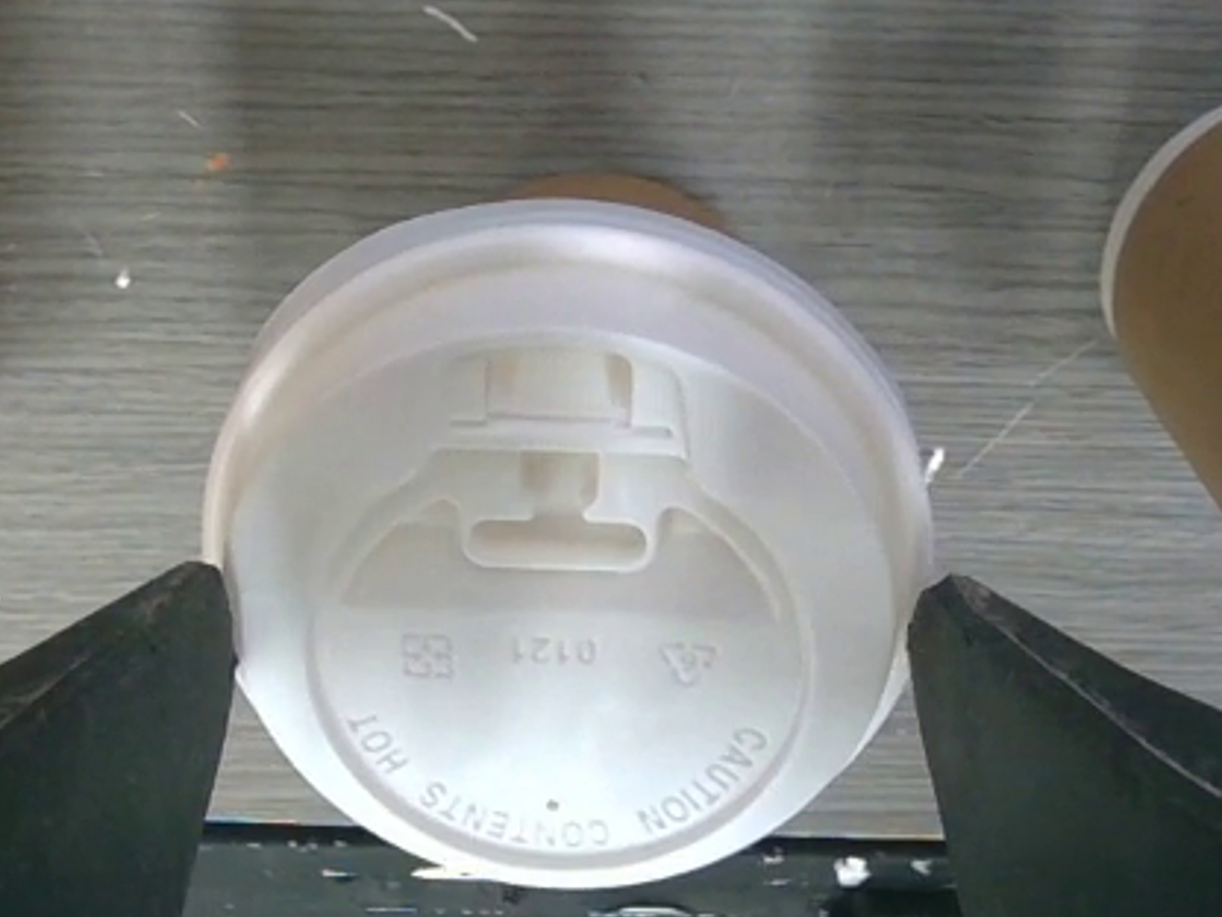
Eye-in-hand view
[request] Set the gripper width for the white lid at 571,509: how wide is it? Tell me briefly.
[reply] roughly 7.7 centimeters
